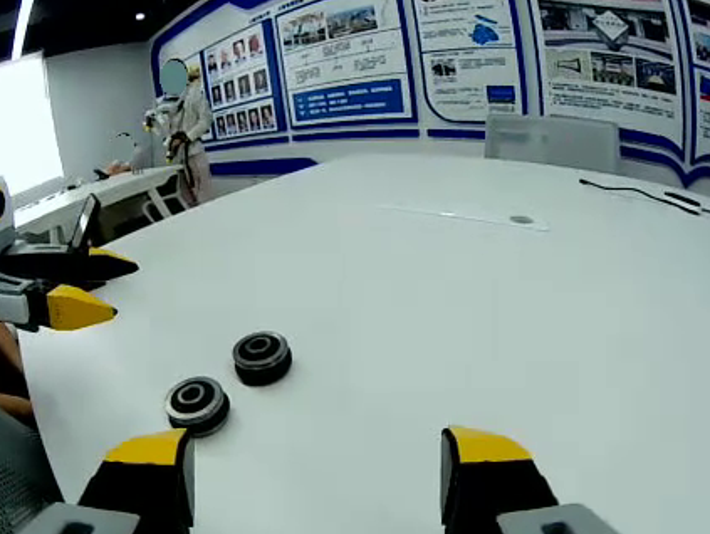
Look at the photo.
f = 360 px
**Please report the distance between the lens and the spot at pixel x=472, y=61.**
About 1.84m.

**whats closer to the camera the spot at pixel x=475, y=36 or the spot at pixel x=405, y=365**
The spot at pixel x=405, y=365.

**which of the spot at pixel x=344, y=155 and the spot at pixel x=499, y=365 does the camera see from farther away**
The spot at pixel x=344, y=155.

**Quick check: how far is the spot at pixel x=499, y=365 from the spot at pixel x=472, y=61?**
About 2.18m.

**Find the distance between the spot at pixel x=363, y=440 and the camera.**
About 0.19m.

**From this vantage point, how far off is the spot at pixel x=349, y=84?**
About 2.37m.

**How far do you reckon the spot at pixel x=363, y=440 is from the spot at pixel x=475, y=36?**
About 2.28m.

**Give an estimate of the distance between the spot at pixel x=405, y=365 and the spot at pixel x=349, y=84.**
About 2.55m.

